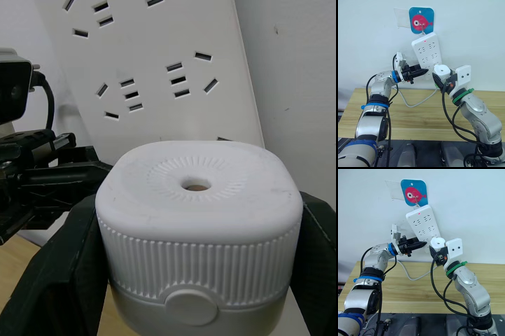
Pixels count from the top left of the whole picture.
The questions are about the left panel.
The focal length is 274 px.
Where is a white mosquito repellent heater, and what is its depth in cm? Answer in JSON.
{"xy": [197, 204], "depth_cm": 7.0}
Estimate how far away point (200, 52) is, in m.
0.12
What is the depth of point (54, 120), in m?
0.28
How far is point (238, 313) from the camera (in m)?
0.07
